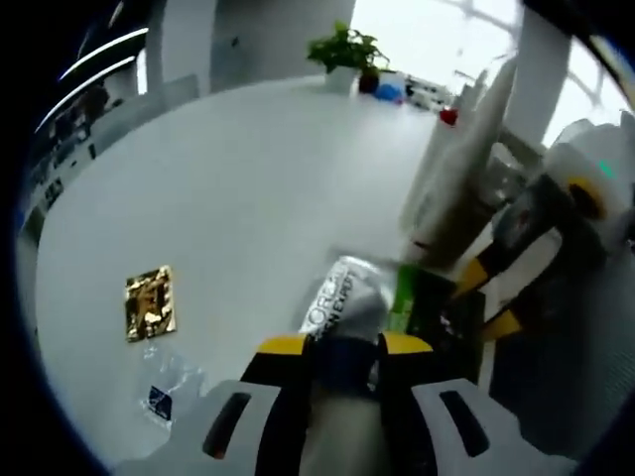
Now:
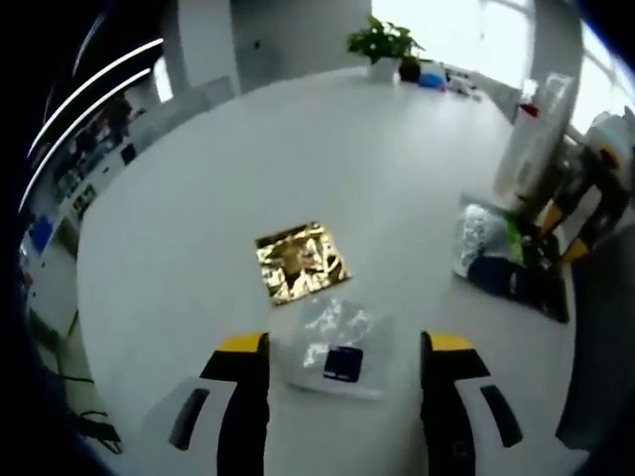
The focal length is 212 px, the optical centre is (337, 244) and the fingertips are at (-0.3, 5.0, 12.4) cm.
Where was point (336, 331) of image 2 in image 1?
[159, 375]
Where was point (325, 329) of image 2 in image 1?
[152, 372]
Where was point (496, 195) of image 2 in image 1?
[400, 237]
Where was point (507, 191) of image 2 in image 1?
[406, 234]
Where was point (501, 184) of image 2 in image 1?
[404, 223]
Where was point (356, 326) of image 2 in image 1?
[173, 374]
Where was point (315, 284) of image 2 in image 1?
[150, 330]
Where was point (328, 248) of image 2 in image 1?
[167, 297]
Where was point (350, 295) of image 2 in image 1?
[174, 345]
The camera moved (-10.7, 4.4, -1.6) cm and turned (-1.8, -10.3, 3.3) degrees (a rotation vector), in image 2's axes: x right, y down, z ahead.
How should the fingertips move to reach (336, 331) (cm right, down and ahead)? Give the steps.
Same point in image 1: (159, 375)
Lens distortion: too large to triangulate
Depth by eye ≈ 12.9 cm
Right of the camera ≈ 0.0 cm
Down from the camera ≈ 5.7 cm
Offset = (right, down, depth) − fingertips = (0.0, 5.7, 12.9) − (-0.3, 5.0, 12.4) = (0.3, 0.7, 0.5) cm
Would the fingertips close on that exact spot? yes
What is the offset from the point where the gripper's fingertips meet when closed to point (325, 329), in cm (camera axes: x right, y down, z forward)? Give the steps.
Same point in image 1: (152, 372)
Lens distortion: too large to triangulate
Depth by eye ≈ 13.0 cm
Right of the camera ≈ -0.7 cm
Down from the camera ≈ 5.6 cm
Offset = (right, down, depth) − fingertips = (-0.7, 5.6, 13.0) − (-0.3, 5.0, 12.4) = (-0.4, 0.6, 0.6) cm
Would the fingertips close on that exact spot? maybe
